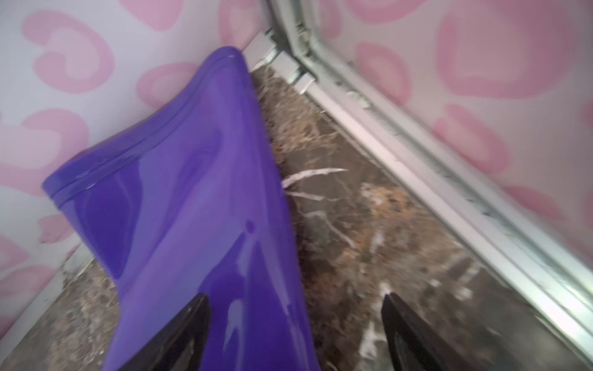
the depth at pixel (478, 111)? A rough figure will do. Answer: 13 centimeters
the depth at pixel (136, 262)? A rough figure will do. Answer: 15 centimeters
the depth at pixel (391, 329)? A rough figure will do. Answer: 9 centimeters
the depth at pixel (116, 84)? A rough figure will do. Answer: 14 centimeters
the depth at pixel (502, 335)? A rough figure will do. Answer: 11 centimeters
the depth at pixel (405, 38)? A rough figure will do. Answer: 13 centimeters
